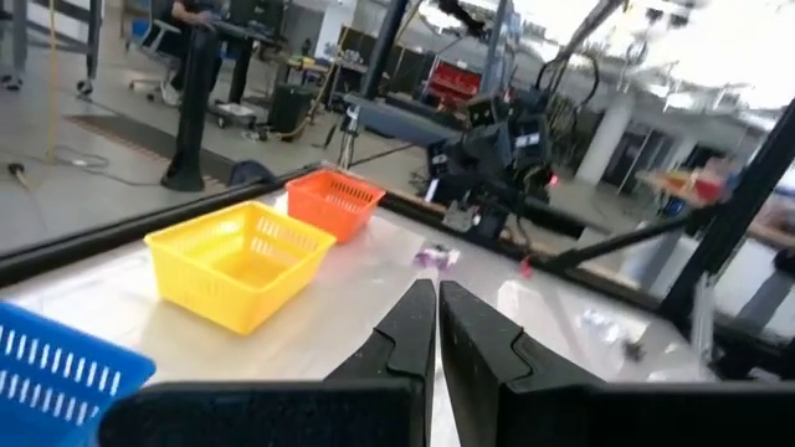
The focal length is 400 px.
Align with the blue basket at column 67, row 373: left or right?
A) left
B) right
A
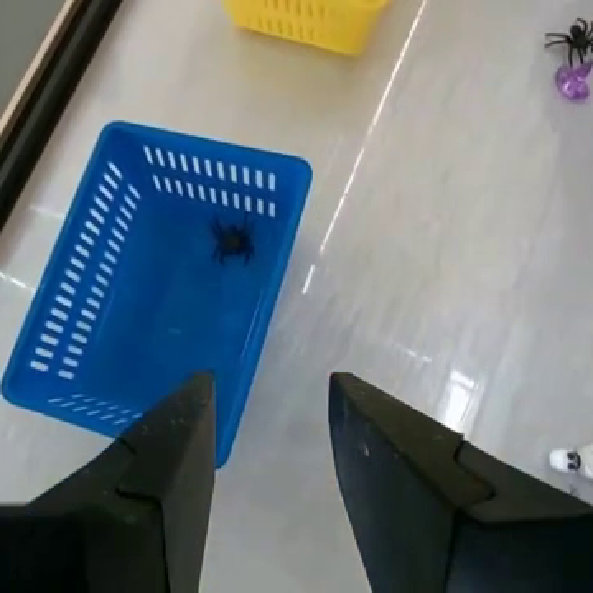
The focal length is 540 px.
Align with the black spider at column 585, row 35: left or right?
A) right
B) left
A
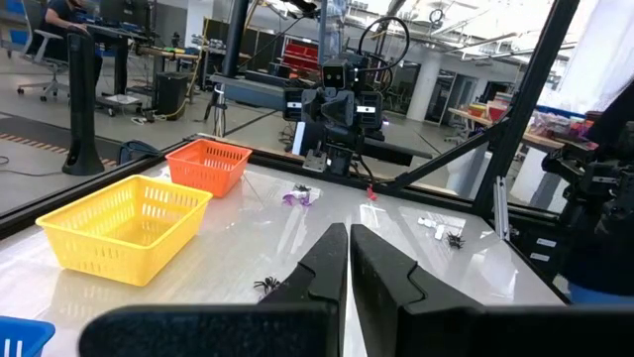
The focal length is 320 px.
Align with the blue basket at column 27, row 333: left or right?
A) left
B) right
A
